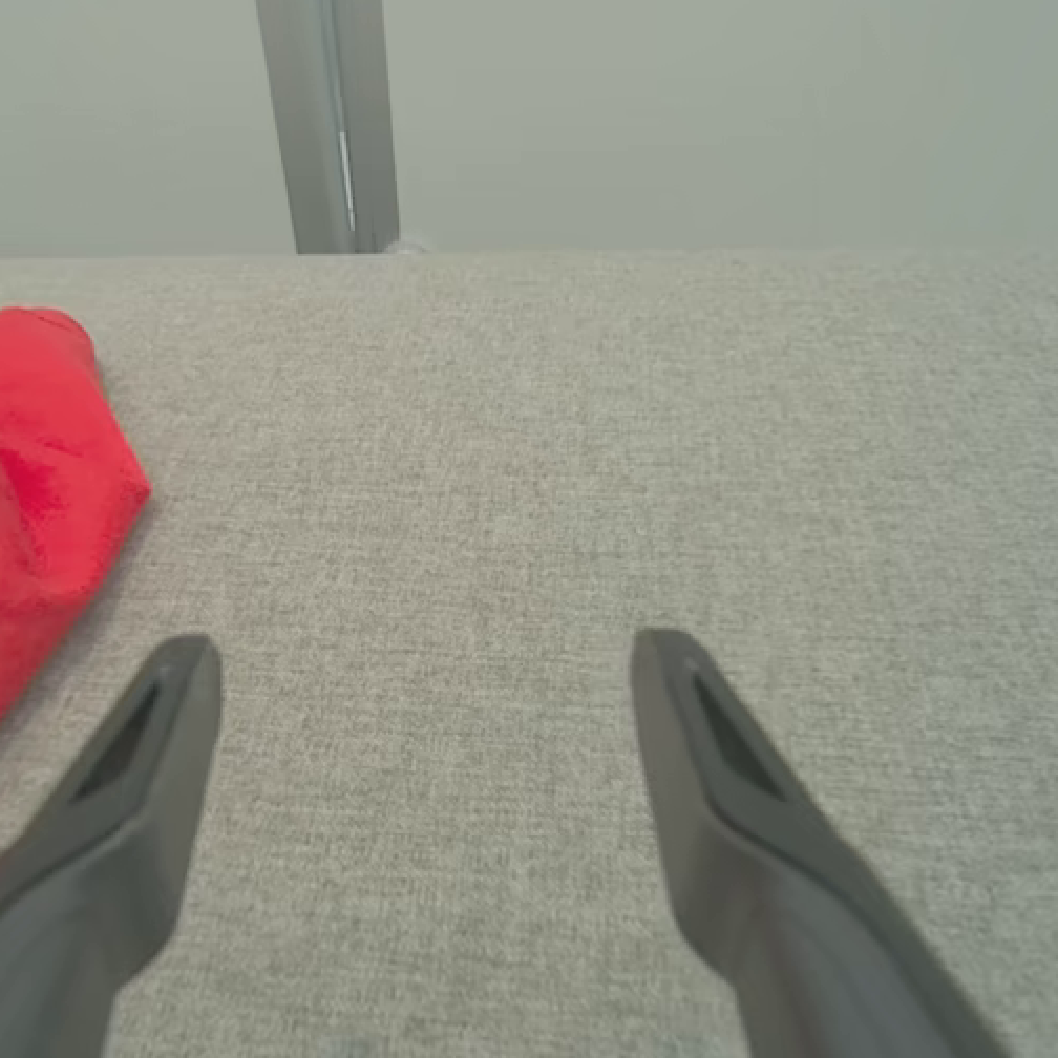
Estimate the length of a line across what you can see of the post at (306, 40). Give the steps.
Physical size ≈ 7.4 cm
Edges: (262, 44), (385, 34)
Apparent size = √((385 − 262)² + (44 − 34)²) = 123 px
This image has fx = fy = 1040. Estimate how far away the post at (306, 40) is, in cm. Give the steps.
Distance = focal length × physical size / apparent size = 1040 × 7.4 / 123 = 62.6 cm
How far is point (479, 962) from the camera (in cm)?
15.6
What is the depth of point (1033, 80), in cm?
55.7
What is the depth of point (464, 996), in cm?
15.2
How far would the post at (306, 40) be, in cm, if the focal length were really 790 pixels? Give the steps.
Distance = focal length × physical size / apparent size = 790 × 7.4 / 123 = 47.5 cm
